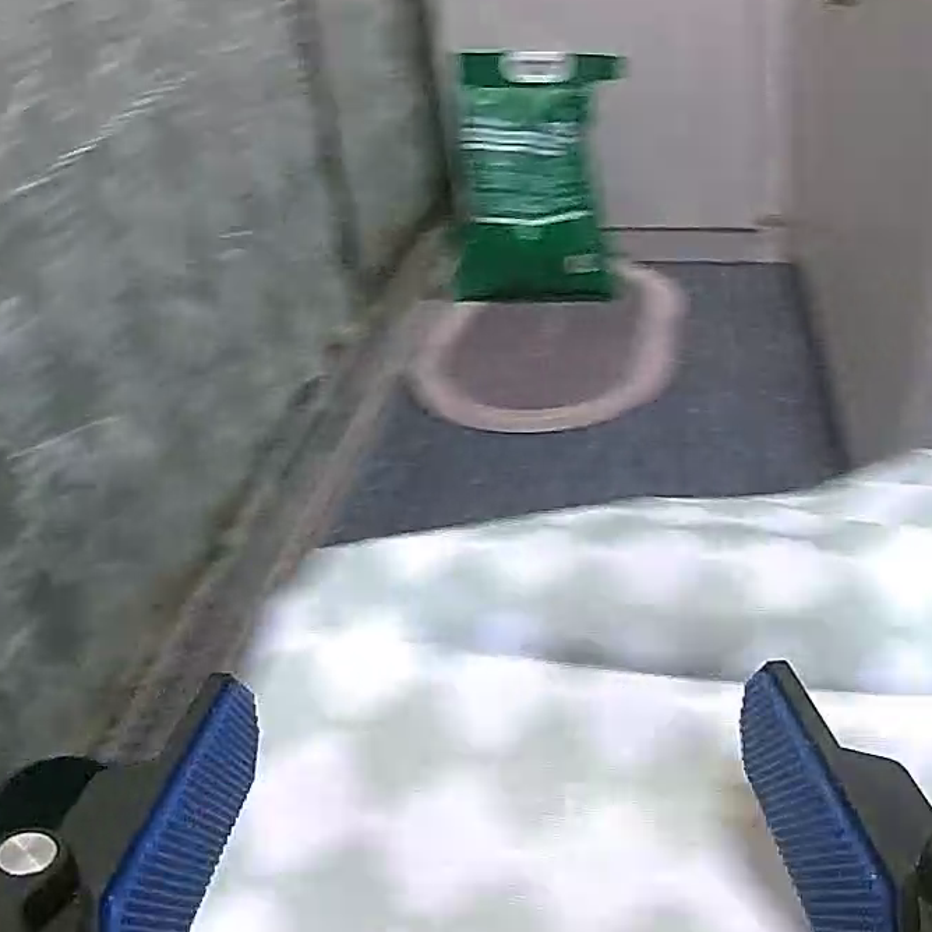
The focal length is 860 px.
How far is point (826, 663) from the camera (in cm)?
21.1
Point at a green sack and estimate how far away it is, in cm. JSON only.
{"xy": [533, 237], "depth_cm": 135.8}
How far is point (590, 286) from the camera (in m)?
1.382
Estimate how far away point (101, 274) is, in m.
0.600
